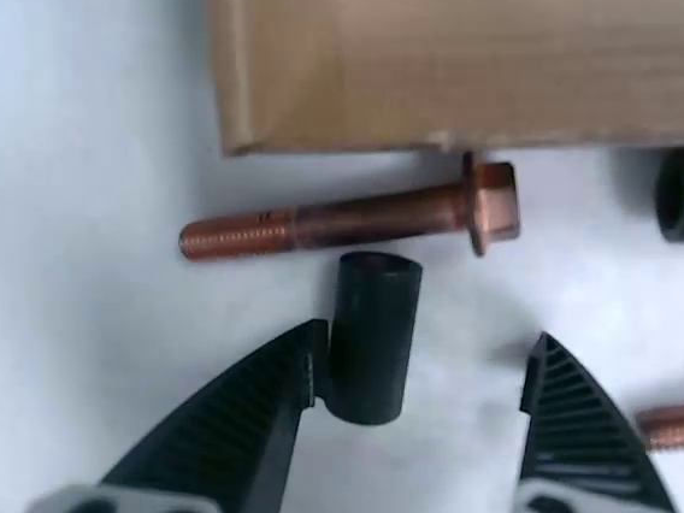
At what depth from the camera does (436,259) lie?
0.122 m

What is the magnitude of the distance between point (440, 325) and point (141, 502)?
0.073 meters

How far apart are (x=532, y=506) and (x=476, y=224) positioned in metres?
0.053

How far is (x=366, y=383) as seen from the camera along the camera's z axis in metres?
0.123

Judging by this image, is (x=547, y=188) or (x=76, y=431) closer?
(x=547, y=188)

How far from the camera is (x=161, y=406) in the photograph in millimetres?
147

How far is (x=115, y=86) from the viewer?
0.131 metres

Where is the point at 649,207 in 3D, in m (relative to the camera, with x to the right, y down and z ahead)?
(0.064, -0.010, 0.110)

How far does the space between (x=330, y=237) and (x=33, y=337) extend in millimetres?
92

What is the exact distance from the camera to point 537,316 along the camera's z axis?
12.0 cm

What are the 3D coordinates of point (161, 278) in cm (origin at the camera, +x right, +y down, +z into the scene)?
(-4.5, 0.6, 13.9)

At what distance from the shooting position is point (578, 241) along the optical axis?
4.52 inches

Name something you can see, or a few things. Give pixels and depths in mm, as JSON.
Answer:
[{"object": "cardboard box", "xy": [472, 58], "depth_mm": 110}, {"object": "copper bolt", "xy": [352, 220], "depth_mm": 114}, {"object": "black sleeve", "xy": [376, 336], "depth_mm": 120}]

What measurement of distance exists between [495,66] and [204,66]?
6.4cm

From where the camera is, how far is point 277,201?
128mm

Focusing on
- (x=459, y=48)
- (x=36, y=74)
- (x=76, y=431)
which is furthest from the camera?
(x=76, y=431)

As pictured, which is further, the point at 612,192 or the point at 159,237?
the point at 159,237

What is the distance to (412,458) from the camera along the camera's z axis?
13.4 cm
